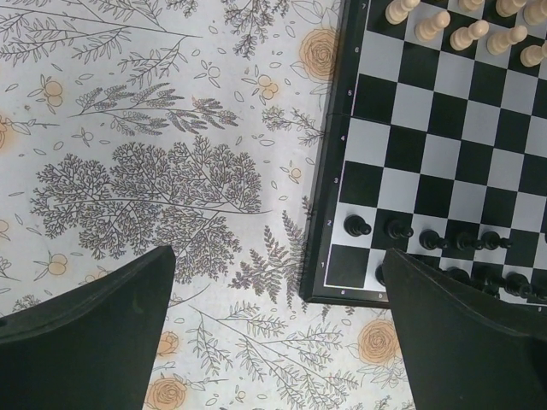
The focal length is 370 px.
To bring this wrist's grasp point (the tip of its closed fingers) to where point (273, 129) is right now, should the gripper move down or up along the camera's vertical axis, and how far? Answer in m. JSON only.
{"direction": "up", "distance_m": 0.077}

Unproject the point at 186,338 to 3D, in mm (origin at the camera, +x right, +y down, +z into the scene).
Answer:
(-65, 100, 274)

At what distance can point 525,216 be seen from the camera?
304 millimetres

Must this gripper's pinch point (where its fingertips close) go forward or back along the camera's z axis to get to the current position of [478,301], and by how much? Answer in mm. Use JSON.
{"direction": "back", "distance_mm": 62}

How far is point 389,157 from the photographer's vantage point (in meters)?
0.277

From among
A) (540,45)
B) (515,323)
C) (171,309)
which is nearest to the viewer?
(515,323)

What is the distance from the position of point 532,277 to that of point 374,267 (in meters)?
0.153

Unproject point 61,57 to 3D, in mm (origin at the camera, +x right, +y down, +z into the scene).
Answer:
(-139, -97, 245)

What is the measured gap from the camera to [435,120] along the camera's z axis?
28.2 centimetres

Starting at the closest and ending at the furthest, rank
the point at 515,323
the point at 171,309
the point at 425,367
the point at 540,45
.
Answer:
the point at 515,323, the point at 425,367, the point at 171,309, the point at 540,45

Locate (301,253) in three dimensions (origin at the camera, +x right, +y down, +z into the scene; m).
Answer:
(0.022, 0.038, 0.286)

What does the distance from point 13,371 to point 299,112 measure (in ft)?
0.805

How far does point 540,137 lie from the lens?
0.990ft

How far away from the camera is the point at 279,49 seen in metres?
0.271

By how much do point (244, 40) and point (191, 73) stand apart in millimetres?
45

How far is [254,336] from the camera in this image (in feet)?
0.932

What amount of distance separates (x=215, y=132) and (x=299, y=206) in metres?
0.083

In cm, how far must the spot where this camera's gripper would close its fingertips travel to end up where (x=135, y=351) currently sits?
6.3

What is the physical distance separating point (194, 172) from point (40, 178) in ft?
0.329

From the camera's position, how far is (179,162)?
0.264 metres

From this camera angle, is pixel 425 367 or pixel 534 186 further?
pixel 534 186

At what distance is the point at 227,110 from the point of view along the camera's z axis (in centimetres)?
26.8

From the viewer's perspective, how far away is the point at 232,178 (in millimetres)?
272

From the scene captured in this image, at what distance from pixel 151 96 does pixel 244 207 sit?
0.101m

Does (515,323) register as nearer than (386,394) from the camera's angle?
Yes

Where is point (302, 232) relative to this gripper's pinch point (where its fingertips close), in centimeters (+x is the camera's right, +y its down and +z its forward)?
(2.0, 0.1, 13.6)
